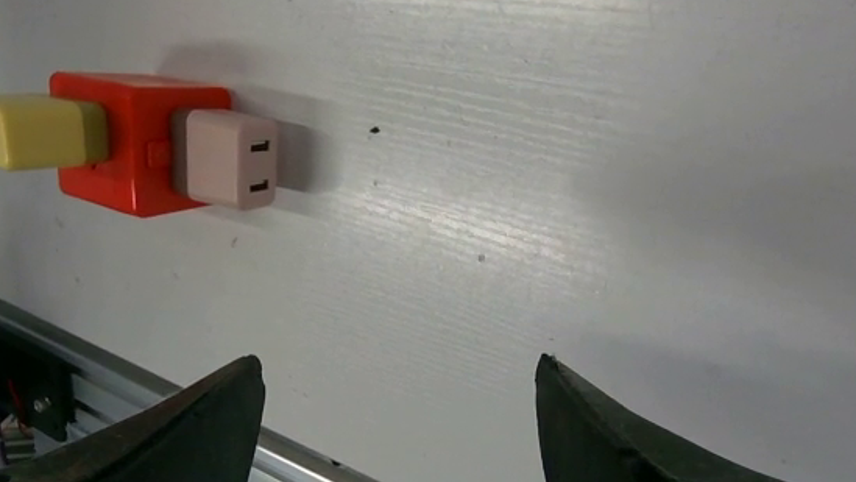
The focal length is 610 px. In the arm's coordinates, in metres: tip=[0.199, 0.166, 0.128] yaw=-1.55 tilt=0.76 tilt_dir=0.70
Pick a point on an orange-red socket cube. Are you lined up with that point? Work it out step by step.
Orange-red socket cube: pixel (133, 181)
Going straight down, the gripper lands at: (560, 264)
Gap right in the image ≈ -0.177 m
Gap up in the image ≈ 0.029 m
Image right, in the arm's axes = (cos(yaw), sin(yaw)) = (cos(-1.55), sin(-1.55)) = (0.021, -1.000)
Image up, in the arm's axes = (-sin(yaw), cos(yaw)) = (1.000, 0.021)
Move = gap right × image right + gap up × image up = -0.177 × (0.021, -1.000) + 0.029 × (1.000, 0.021) = (0.025, 0.178) m
Target = tip + move = (0.199, 0.166) + (0.025, 0.178) = (0.224, 0.344) m
Distance to move = √(0.025² + 0.178²) = 0.180 m
Lined up (within 0.02 m)? 0.180 ≥ 0.02, so no
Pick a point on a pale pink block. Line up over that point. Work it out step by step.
Pale pink block: pixel (223, 148)
Going straight down, the gripper lands at: (560, 264)
Gap right in the image ≈ -0.139 m
Gap up in the image ≈ 0.043 m
Image right, in the arm's axes = (cos(yaw), sin(yaw)) = (cos(-1.55), sin(-1.55)) = (0.021, -1.000)
Image up, in the arm's axes = (-sin(yaw), cos(yaw)) = (1.000, 0.021)
Move = gap right × image right + gap up × image up = -0.139 × (0.021, -1.000) + 0.043 × (1.000, 0.021) = (0.040, 0.140) m
Target = tip + move = (0.199, 0.166) + (0.040, 0.140) = (0.239, 0.306) m
Distance to move = √(0.040² + 0.140²) = 0.146 m
Lined up to begin with (within 0.02 m)? 0.146 ≥ 0.02, so no
